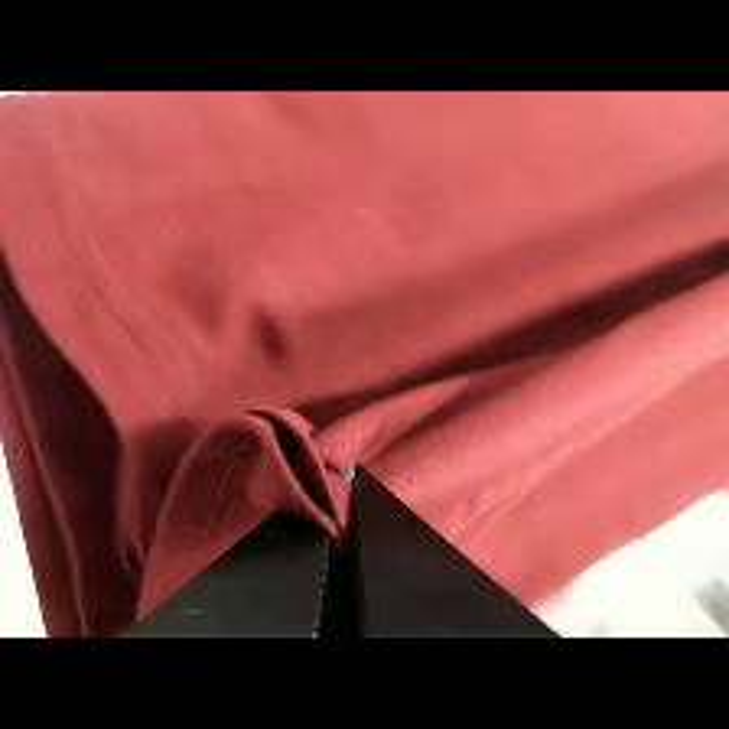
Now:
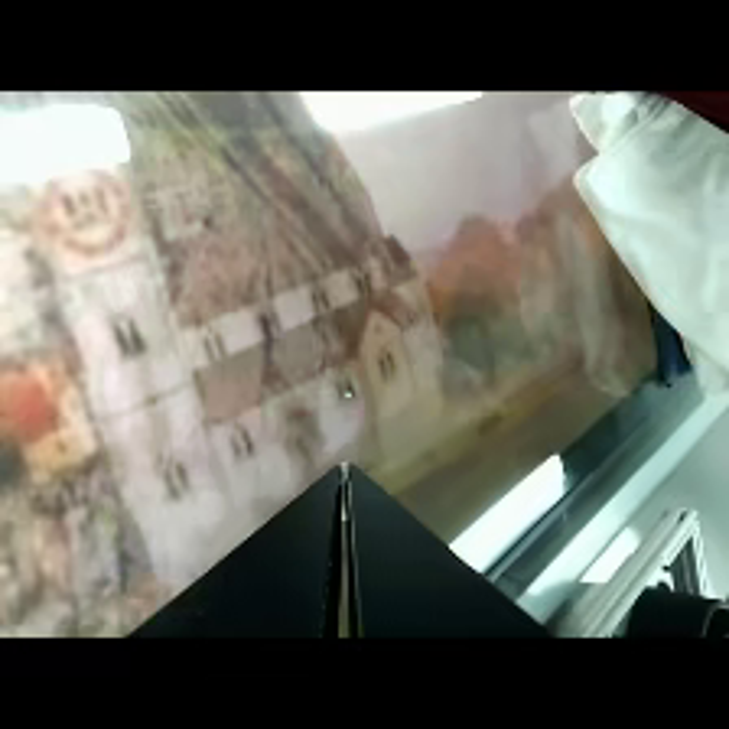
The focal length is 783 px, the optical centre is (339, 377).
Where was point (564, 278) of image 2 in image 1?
out of view
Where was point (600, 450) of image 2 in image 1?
out of view
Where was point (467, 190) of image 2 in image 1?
out of view
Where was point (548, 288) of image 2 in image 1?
out of view
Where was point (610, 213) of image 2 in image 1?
out of view
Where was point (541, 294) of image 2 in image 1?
out of view
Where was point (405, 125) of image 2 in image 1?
out of view
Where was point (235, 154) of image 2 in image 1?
out of view
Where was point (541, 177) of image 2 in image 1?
out of view
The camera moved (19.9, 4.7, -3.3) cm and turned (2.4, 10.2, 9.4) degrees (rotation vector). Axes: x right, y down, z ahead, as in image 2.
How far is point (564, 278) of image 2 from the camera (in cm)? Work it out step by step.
Match in image 1: out of view, so can't triangulate
Depth: about 71.6 cm
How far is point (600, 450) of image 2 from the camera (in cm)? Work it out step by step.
Match in image 1: out of view, so can't triangulate
Depth: about 77.8 cm
